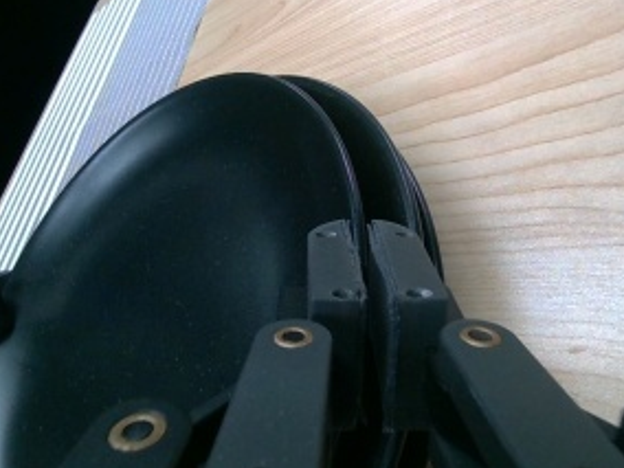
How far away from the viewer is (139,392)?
0.619 feet

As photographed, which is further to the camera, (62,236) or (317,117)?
(62,236)

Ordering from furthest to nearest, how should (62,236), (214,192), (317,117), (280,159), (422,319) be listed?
(62,236), (214,192), (280,159), (317,117), (422,319)

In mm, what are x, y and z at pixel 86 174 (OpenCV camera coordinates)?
(-110, -29, 235)

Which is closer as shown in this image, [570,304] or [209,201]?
[570,304]

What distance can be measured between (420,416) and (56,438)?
177 millimetres

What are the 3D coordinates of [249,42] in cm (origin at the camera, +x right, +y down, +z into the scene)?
(-3.9, -12.0, 29.9)

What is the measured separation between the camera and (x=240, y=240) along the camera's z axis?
18.4 cm

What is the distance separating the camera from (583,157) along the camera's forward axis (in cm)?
13.3

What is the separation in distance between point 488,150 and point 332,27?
128 mm

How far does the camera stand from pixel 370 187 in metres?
0.131

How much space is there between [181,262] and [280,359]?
14.4cm

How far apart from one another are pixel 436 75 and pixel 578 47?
51 mm

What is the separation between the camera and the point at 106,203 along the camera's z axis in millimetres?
233

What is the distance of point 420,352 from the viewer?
0.252 feet

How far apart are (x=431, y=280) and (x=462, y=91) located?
0.375 feet

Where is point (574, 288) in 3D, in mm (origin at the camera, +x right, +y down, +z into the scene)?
(67, 14, 121)

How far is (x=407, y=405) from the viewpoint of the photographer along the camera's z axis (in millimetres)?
79

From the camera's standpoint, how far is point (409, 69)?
0.638 ft

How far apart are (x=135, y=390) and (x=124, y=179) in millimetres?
99

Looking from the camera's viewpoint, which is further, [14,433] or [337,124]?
[14,433]

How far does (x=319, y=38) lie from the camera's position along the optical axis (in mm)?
248

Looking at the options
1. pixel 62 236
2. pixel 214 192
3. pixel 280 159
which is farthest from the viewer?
pixel 62 236
